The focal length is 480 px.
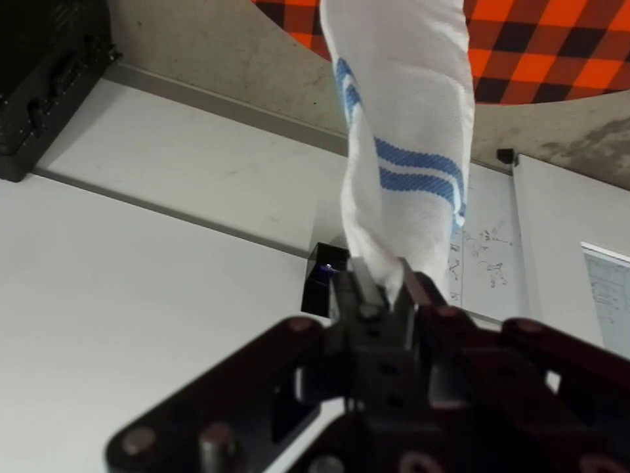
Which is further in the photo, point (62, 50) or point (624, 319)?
point (624, 319)

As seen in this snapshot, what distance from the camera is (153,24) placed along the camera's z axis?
1.625 m

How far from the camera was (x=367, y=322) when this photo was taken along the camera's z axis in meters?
0.126

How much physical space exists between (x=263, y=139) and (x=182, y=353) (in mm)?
829

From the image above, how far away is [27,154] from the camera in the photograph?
133.8cm

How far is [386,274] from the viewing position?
15.8 centimetres

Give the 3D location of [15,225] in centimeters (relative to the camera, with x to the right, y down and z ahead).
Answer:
(-82.2, -3.0, 127.7)

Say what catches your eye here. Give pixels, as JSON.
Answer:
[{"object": "white blue-striped cloth towel", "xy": [402, 108]}]

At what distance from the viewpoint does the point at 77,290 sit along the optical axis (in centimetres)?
121.6

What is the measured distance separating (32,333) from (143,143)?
27.94 inches

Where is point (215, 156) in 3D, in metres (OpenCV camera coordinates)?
(-0.337, -0.269, 1.608)

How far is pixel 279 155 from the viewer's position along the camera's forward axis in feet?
5.500

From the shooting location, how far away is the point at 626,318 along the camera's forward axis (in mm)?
1499

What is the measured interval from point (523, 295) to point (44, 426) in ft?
4.411

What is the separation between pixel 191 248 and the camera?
1.366 m

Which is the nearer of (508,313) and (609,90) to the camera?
(609,90)

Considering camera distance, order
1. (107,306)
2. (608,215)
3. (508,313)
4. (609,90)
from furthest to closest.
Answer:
(608,215) > (508,313) > (107,306) > (609,90)

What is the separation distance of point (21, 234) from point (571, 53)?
1309mm
